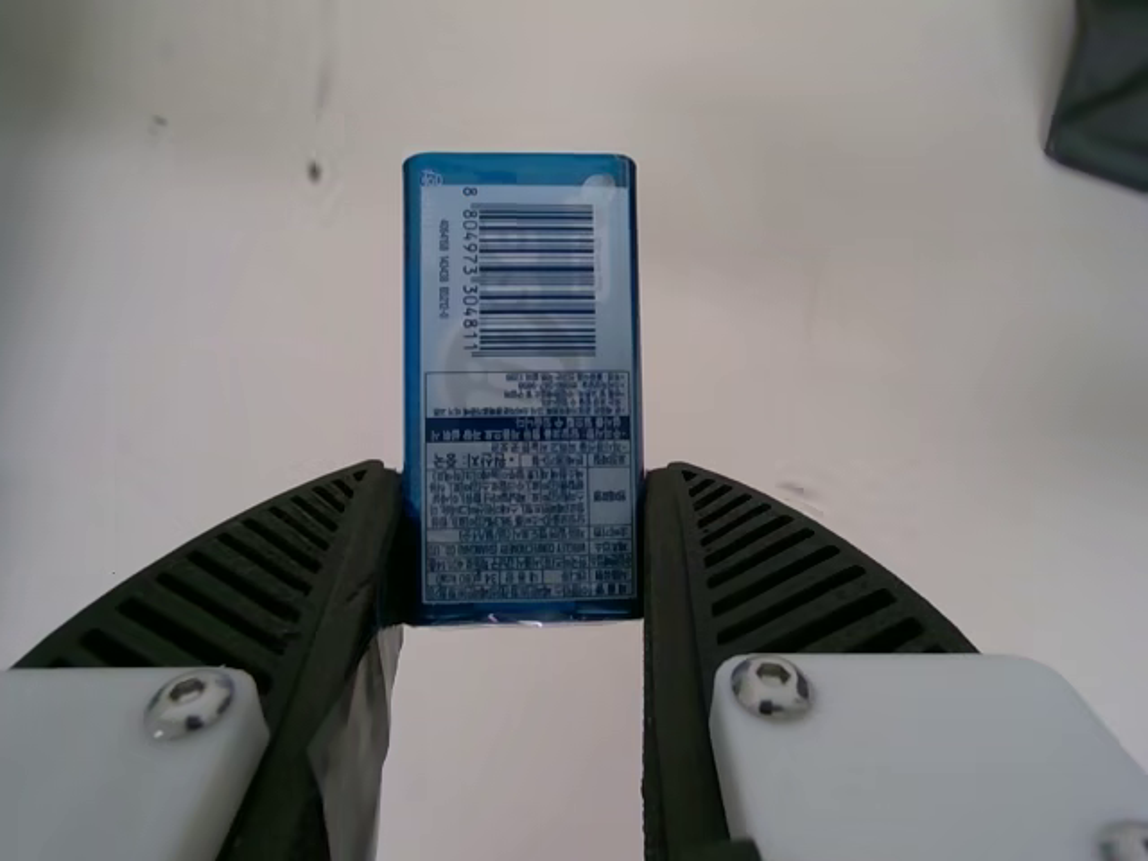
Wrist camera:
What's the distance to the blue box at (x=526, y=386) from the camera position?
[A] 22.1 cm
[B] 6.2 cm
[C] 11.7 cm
[C] 11.7 cm
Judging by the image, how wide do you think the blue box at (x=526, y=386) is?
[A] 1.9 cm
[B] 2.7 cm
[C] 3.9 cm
[C] 3.9 cm
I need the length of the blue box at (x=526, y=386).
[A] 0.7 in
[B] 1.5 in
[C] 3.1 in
[C] 3.1 in
